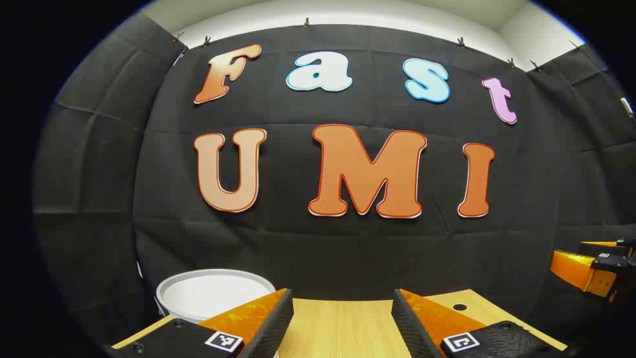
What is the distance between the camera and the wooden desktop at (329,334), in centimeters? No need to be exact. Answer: About 35 centimeters.
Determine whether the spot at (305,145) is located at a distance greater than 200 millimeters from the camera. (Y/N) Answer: Y.
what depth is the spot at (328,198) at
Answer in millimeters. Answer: The spot at (328,198) sits about 507 millimeters away.
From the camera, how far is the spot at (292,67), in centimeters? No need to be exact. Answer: It's about 58 centimeters away.
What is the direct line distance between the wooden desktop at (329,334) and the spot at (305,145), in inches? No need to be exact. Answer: Looks like 21 inches.
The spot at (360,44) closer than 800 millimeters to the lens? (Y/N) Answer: Y.
